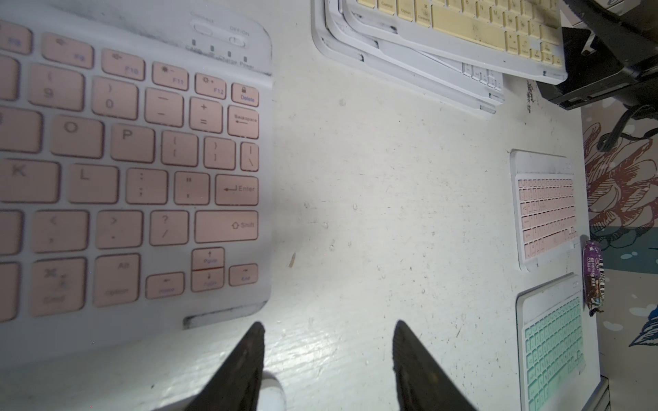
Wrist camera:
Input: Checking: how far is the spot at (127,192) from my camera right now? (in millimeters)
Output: around 93 millimeters
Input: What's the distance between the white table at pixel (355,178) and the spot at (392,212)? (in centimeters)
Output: around 4.3 centimeters
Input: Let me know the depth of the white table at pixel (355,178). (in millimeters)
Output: around 165 millimeters
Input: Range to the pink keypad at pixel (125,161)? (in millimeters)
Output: around 94 millimeters
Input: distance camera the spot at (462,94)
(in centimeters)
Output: around 23.2 centimeters
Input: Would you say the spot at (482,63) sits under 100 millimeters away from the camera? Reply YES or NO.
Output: NO
